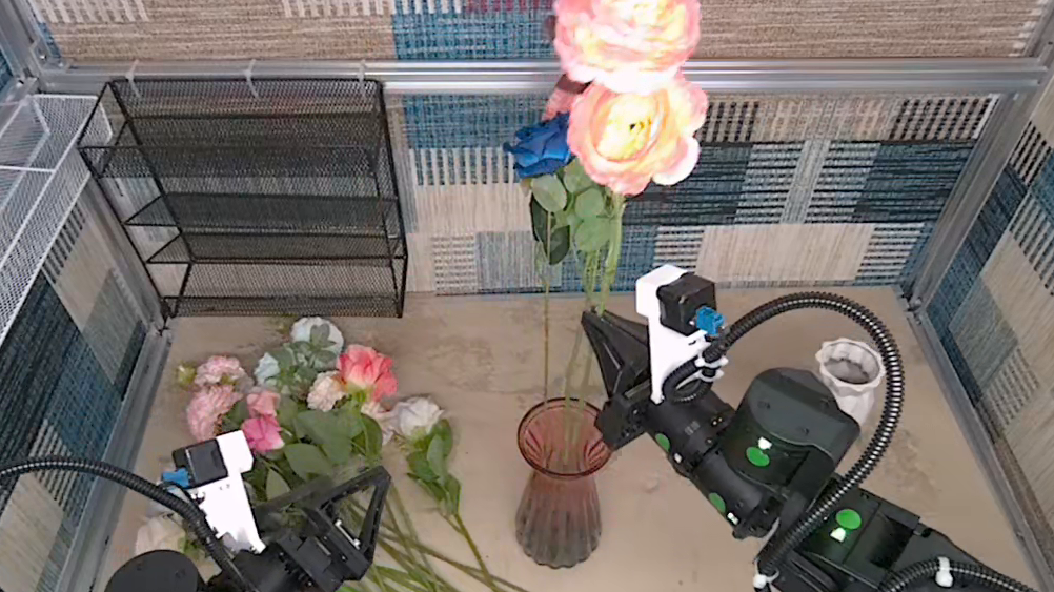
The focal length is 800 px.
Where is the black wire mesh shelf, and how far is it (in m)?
(242, 198), 1.127 m
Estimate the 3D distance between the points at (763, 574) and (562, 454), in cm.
36.2
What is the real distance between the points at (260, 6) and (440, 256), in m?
0.43
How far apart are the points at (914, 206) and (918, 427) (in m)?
0.34
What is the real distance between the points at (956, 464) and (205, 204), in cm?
108.6
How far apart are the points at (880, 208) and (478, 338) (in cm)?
62.7
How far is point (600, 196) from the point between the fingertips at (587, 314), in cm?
16.2
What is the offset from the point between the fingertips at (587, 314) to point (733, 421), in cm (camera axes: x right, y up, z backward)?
8.0, -7.8, 13.8
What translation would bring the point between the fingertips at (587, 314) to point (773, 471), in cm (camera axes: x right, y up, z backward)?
10.1, -10.9, 14.9
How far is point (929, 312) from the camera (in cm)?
127.7
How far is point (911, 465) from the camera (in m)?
1.04
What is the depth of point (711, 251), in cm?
123.3
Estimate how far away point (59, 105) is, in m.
0.96
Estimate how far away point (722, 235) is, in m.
1.22
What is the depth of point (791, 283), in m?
1.28
